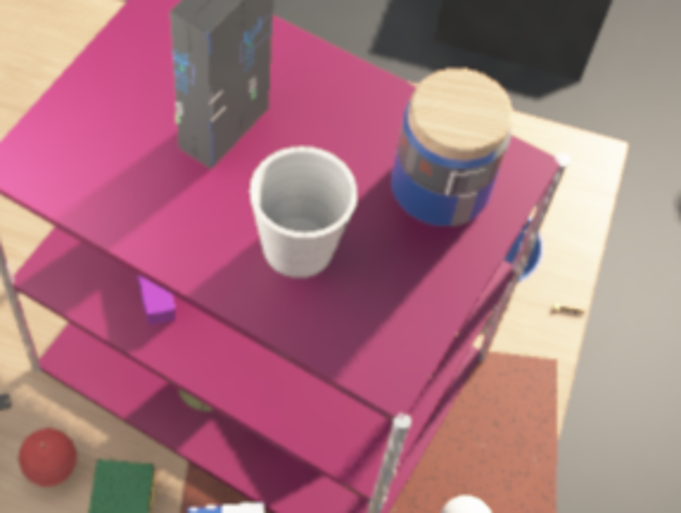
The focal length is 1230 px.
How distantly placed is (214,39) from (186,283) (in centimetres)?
20.6

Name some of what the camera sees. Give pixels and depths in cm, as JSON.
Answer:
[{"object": "jar", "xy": [452, 148], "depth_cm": 95.4}]

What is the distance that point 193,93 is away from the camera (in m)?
0.983

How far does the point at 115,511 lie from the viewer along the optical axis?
4.223 feet

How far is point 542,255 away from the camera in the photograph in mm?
1468

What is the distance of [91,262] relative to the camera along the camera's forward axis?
48.39 inches

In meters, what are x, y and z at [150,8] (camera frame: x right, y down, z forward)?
(-0.178, -0.232, 1.145)

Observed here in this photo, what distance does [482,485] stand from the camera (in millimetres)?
1366

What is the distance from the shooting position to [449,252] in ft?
3.404

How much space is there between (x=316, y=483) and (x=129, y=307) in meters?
0.298

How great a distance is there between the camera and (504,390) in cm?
142.5

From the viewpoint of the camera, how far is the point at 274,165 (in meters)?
0.974

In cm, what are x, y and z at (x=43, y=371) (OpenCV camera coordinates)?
(-33.8, 13.1, 138.6)

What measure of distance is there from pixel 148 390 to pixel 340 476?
325mm
